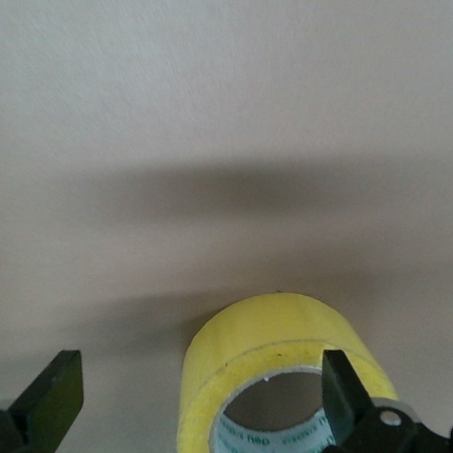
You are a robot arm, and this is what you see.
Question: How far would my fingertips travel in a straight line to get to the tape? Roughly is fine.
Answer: 4cm

